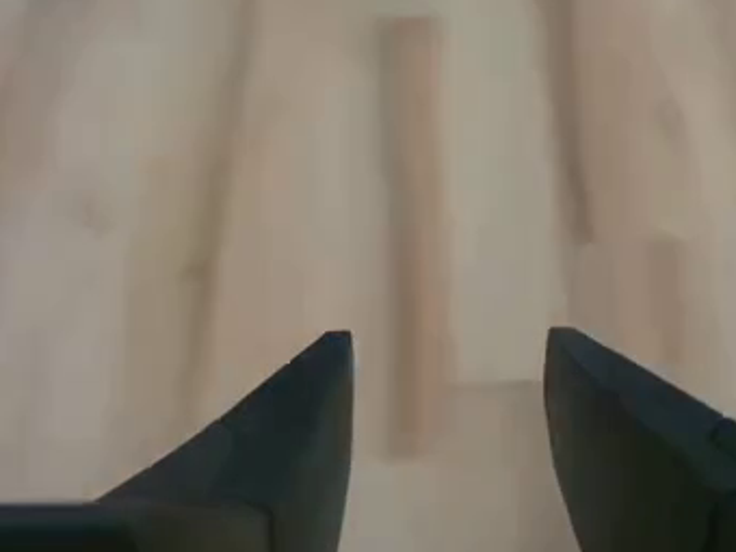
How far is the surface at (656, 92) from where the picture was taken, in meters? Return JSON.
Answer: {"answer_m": 0.278}
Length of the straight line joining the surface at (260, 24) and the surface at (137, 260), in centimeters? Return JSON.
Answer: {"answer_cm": 13.4}
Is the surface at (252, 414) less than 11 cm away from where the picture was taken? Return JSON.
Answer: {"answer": true}
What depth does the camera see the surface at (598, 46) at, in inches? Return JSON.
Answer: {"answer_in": 11.6}
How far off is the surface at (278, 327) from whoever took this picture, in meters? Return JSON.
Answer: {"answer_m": 0.269}
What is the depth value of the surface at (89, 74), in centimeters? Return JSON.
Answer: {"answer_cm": 35.1}
